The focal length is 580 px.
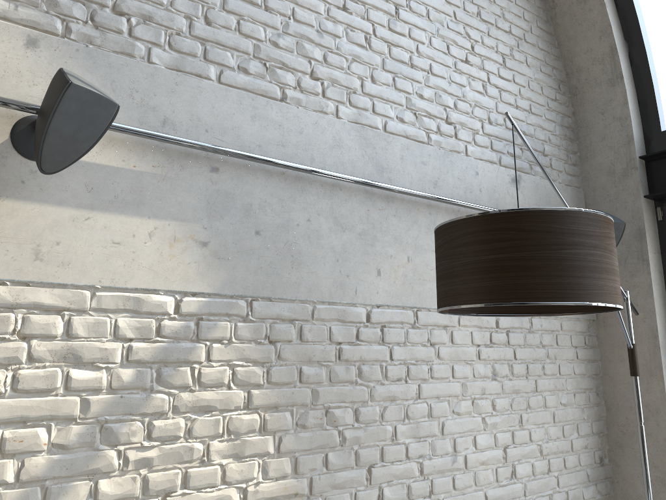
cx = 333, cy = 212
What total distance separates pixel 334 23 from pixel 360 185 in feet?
2.42

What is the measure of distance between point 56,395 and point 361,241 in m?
1.26

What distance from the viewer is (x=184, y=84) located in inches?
81.4

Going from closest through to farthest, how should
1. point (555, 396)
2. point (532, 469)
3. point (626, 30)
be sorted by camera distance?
point (532, 469)
point (555, 396)
point (626, 30)

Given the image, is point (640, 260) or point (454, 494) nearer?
point (454, 494)

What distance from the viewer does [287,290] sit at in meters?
2.16

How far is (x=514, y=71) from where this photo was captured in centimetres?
335

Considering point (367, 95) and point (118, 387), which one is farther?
point (367, 95)

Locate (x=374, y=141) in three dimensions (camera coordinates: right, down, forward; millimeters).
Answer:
(184, -316, 2570)

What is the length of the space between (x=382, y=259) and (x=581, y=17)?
222 centimetres

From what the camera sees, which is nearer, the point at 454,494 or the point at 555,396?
the point at 454,494

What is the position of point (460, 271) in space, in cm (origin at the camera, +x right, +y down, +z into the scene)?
(38, 18, 171)

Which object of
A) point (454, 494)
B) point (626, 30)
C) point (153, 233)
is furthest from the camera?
point (626, 30)

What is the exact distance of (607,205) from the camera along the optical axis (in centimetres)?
340

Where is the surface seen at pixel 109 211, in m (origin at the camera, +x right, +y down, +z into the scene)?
(-0.71, 0.00, 1.83)

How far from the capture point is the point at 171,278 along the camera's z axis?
1.91 m

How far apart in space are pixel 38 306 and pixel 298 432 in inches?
39.0

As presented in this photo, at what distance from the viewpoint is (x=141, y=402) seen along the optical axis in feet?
5.83

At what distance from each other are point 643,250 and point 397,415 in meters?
1.80

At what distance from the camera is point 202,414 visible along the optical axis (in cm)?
189

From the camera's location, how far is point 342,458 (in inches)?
85.4

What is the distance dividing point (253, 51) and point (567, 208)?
1.34 metres

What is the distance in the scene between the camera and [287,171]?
7.42 feet
